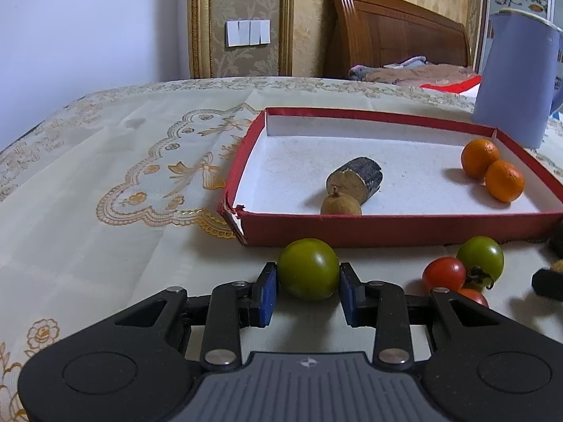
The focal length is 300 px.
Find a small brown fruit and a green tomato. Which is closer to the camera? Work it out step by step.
Small brown fruit: at (340, 205), depth: about 20.0 cm
Green tomato: at (309, 268), depth: about 13.9 cm
Depths: 13.9 < 20.0
Closer to the camera: green tomato
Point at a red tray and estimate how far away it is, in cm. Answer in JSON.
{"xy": [410, 226], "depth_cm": 18.3}
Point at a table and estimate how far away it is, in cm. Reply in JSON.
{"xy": [113, 157], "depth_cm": 29.8}
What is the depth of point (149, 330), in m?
0.064
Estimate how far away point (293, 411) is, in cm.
4.4
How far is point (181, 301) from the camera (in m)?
0.087
